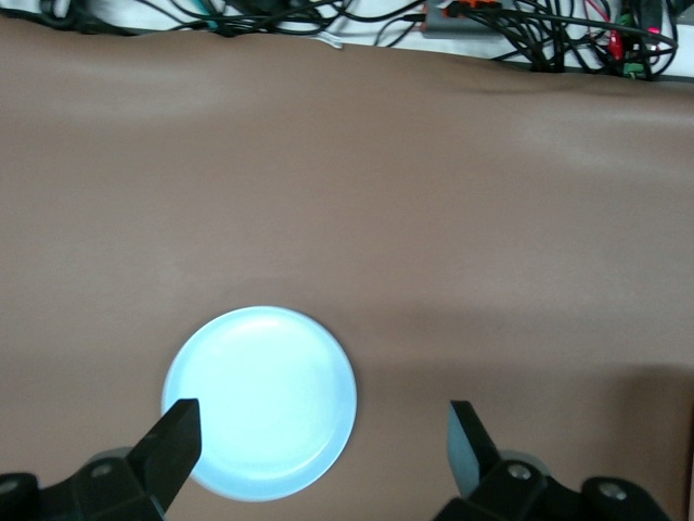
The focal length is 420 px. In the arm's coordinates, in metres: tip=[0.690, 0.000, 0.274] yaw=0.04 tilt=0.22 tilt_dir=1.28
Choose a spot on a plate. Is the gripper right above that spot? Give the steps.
Plate: pixel (268, 375)
Spot straight below the gripper: (322, 357)
Error right in the picture ≈ -0.055 m
Error up in the picture ≈ -0.017 m
Picture right, in the arm's axes = (cos(yaw), sin(yaw)) = (cos(0.04), sin(0.04)) = (0.999, 0.040)
Picture up, in the arm's axes = (-sin(yaw), cos(yaw)) = (-0.040, 0.999)
Move = error right × picture right + error up × picture up = -0.055 × (0.999, 0.040) + (-0.017) × (-0.040, 0.999) = (-0.054, -0.019) m
Target = tip + move = (0.690, 0.000) + (-0.054, -0.019) = (0.636, -0.019) m
Length of the move = √((-0.054)² + (-0.019)²) = 0.057 m
Lined up (within 0.02 m)? 0.057 ≥ 0.02, so no
